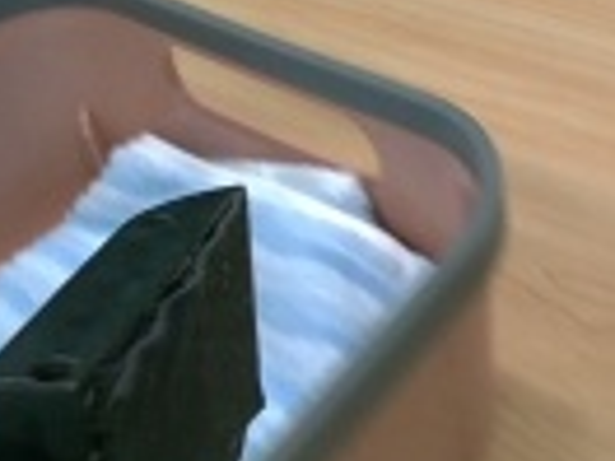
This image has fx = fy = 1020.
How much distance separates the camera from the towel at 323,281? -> 26.0cm.
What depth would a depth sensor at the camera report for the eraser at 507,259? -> Not in frame.
